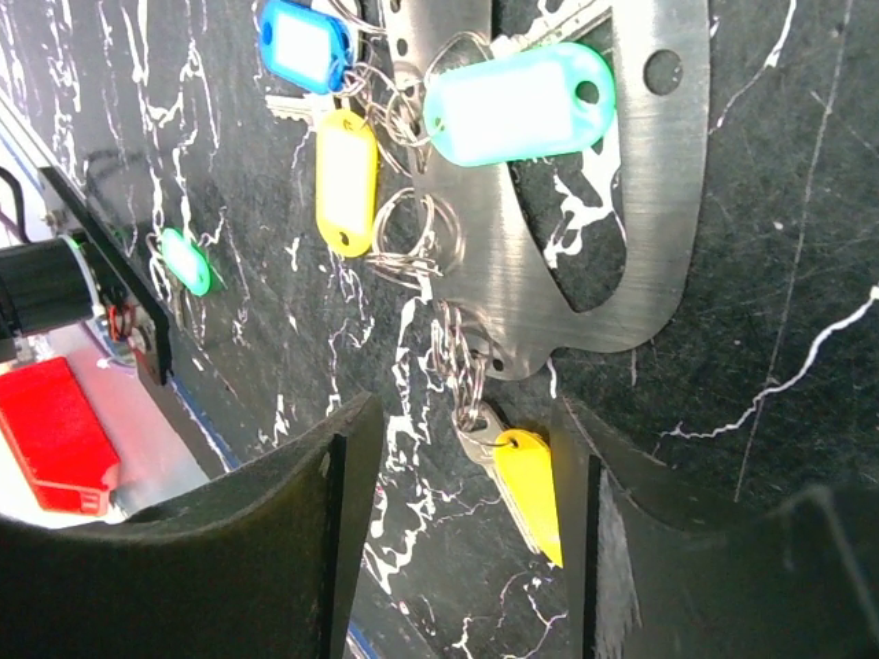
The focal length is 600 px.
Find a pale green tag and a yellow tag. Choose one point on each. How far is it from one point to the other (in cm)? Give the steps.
Pale green tag: pixel (519, 103), depth: about 13.1 cm
Yellow tag: pixel (345, 180), depth: about 18.9 cm
Offset in the image plane: about 5.3 cm
Depth offset = 18.9 - 13.1 = 5.8 cm
Straight-line distance = sqrt(offset in the image plane^2 + depth offset^2) = sqrt(5.3^2 + 5.8^2) = 7.9 cm
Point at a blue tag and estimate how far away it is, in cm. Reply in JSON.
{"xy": [301, 45], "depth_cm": 18.2}
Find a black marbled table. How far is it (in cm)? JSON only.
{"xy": [872, 165], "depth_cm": 9.7}
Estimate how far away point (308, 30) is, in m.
0.178
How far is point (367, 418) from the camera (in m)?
0.129
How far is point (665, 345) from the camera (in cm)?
13.5
